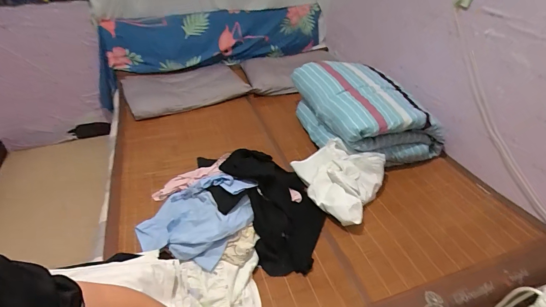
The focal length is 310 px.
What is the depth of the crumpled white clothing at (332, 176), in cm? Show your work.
Opposite edges: (292, 161), (367, 203)
Actual span: about 34.9 cm
Span in the image = sqrt((367 - 292)^2 + (203 - 161)^2) = 86 px
Distance = focal length * actual span / span in the image = 310 * 34.9 / 86 = 125.8 cm
